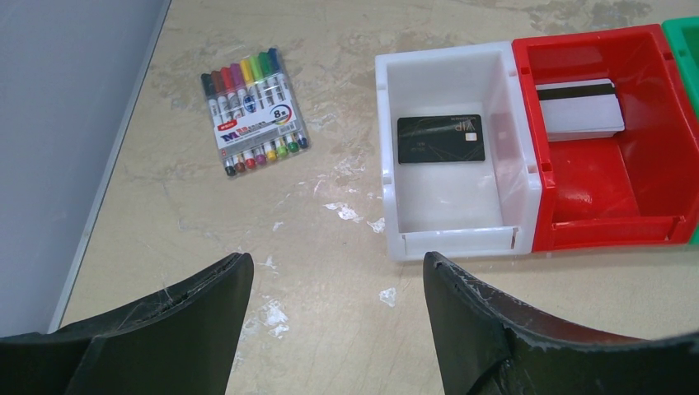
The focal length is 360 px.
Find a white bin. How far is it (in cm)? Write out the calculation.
Location: (459, 205)
Edges: (451, 47), (467, 256)
Span in pixels = sqrt((467 - 451)^2 + (256 - 47)^2) = 210 px
Actual span ≈ 18.5 cm
Depth = focal length * actual span / span in pixels = 360 * 18.5 / 210 = 31.7 cm
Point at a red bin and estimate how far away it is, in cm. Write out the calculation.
Location: (620, 180)
Edges: (600, 32), (622, 244)
Span in pixels = sqrt((622 - 600)^2 + (244 - 32)^2) = 213 px
Actual span ≈ 18.2 cm
Depth = focal length * actual span / span in pixels = 360 * 18.2 / 213 = 30.8 cm
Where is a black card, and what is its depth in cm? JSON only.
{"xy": [438, 139], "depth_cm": 36.7}
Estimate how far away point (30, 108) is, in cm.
37.0
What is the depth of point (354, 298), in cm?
33.3
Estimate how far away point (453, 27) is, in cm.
41.5
